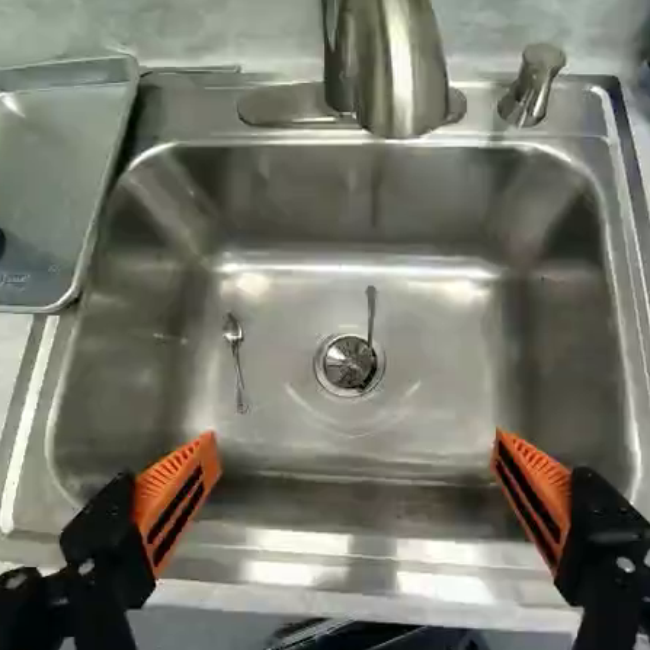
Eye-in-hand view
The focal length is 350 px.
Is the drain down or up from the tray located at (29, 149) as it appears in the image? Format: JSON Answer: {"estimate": "down"}
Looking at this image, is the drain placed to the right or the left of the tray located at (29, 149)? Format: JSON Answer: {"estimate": "right"}
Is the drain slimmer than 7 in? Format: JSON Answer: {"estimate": true}
